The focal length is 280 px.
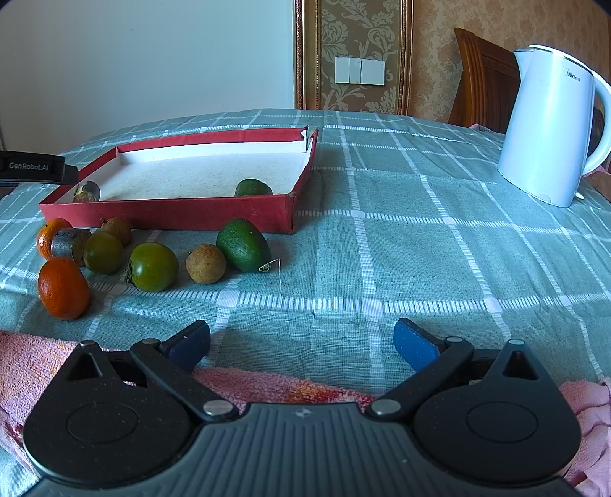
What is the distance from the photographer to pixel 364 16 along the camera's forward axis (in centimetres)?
65.8

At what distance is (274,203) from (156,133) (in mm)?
479

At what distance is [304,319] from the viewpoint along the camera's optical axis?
16.4 cm

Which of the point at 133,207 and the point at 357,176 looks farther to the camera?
the point at 357,176

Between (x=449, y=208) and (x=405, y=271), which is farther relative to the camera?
(x=449, y=208)

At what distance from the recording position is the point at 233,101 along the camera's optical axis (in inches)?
32.41

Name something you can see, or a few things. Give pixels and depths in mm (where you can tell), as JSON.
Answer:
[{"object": "avocado", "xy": [242, 245], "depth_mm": 183}, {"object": "checked green cloth", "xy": [382, 213], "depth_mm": 256}, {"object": "pink towel", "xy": [275, 386], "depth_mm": 106}, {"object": "white kettle", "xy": [550, 142]}]

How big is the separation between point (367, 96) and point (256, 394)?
0.968m

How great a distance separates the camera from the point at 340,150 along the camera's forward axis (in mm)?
391

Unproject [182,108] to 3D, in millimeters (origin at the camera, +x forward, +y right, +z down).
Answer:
(802, -399, -489)

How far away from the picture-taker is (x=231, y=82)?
2.569 ft

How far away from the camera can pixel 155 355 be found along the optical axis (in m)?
0.076

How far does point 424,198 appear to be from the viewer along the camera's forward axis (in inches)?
11.19

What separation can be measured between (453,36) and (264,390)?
127.9 cm

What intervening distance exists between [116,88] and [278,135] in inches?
31.68

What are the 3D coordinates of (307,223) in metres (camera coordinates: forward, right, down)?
(0.241, 0.004, -0.026)

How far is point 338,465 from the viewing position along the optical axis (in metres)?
0.040

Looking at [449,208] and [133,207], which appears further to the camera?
[449,208]
